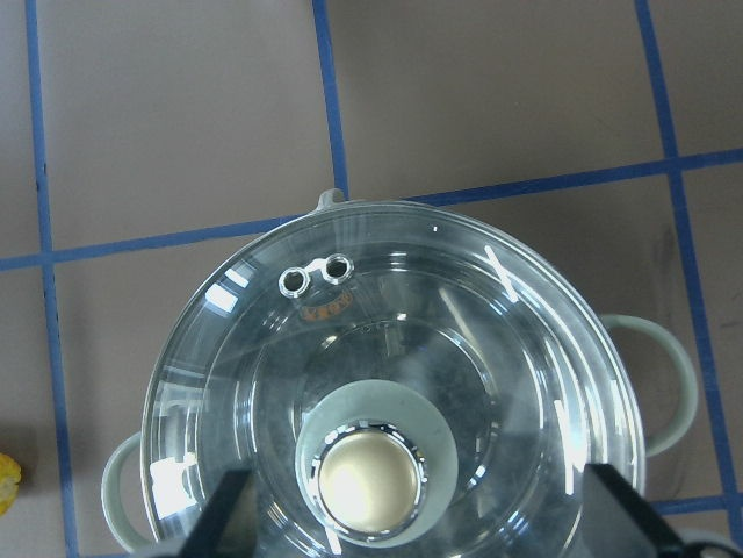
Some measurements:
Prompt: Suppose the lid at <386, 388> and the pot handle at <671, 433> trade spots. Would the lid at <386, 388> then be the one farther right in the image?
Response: yes

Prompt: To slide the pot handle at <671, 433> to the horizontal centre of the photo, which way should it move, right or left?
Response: left

